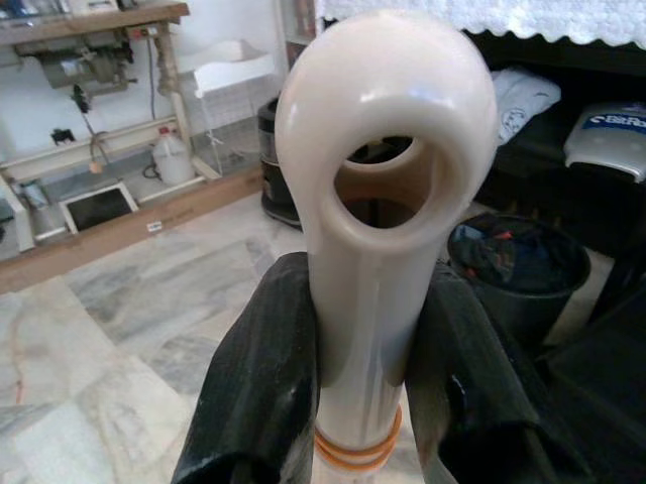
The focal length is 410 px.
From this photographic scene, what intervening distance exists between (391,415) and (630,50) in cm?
91.4

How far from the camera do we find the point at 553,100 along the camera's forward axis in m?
0.925

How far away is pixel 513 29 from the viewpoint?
0.855 m

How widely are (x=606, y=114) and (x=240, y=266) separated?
101.6cm

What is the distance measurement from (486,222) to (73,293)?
1.190 meters

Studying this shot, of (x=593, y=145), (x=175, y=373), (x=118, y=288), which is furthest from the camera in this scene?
(x=118, y=288)

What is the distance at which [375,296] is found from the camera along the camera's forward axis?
0.067 meters

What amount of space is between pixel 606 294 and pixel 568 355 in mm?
258

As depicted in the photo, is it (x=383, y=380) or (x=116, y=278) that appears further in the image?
(x=116, y=278)

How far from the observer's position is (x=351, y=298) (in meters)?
0.068

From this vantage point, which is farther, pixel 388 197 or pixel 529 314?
pixel 529 314

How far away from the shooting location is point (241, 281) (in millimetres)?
1236

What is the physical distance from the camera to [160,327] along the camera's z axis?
1.109m

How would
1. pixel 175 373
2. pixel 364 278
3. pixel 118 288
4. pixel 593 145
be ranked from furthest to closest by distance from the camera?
pixel 118 288, pixel 175 373, pixel 593 145, pixel 364 278

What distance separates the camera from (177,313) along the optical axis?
1.149 m

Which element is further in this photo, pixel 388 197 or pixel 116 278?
pixel 116 278

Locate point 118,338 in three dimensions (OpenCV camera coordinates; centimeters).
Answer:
(-55.2, 26.0, 108.9)

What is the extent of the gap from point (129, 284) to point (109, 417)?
447 millimetres

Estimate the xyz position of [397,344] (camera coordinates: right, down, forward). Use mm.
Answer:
(13, 19, 76)

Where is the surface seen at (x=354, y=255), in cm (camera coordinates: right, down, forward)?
(0.4, 0.2, 6.3)

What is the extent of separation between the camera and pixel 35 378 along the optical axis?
100.2cm

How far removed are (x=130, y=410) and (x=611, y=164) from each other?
1.117 m

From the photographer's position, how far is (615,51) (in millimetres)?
751
